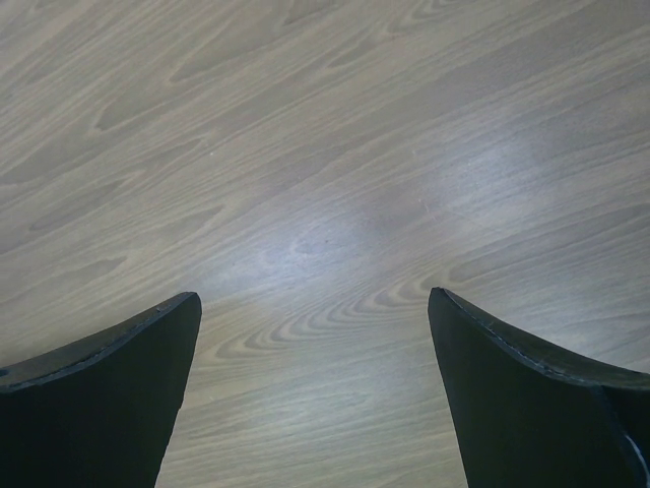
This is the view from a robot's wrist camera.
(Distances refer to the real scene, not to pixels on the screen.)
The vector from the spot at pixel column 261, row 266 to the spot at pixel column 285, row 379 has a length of 108 millimeters.
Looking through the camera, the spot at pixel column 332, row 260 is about 361 millimeters away.
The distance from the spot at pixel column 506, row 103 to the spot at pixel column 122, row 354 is 320 millimeters.
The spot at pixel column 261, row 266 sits 383 millimeters from the camera.
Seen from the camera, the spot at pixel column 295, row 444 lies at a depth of 375 millimeters.
